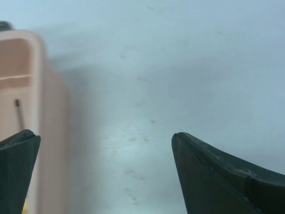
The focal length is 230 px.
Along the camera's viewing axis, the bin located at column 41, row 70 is 0.247 m out.
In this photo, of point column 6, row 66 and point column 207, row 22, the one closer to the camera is point column 6, row 66.
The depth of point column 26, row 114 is 0.381 m.
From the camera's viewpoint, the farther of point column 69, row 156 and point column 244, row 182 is point column 69, row 156.
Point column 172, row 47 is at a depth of 0.394 m.
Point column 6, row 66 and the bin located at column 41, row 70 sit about 0.116 m from each other.
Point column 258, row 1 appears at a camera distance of 0.400 m.
